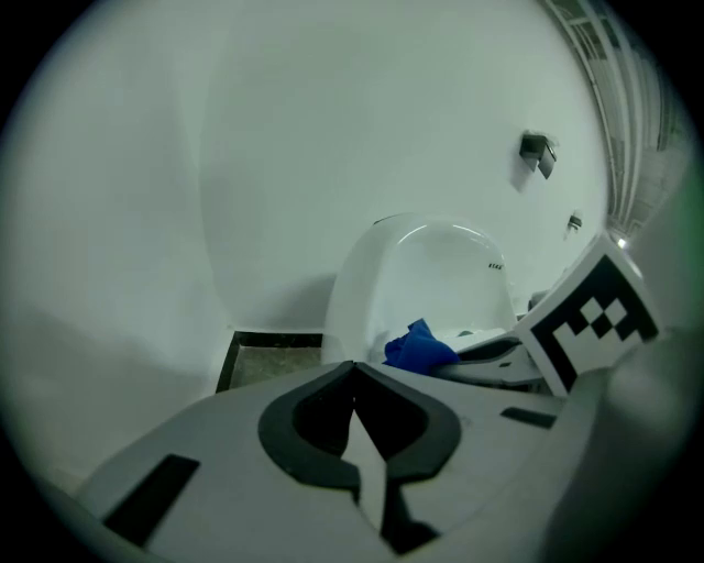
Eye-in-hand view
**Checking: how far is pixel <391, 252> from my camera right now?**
18.6 cm

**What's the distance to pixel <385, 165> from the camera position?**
38.3 cm

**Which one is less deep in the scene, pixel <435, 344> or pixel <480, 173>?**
Pixel <435, 344>

